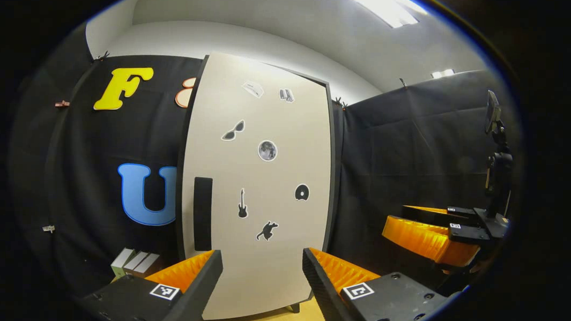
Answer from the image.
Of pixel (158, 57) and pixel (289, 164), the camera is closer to pixel (289, 164).
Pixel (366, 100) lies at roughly 128.2 centimetres from the camera.
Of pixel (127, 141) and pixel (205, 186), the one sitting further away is pixel (127, 141).
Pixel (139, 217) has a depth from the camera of 53.4 centimetres.
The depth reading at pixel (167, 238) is 59.0 centimetres.
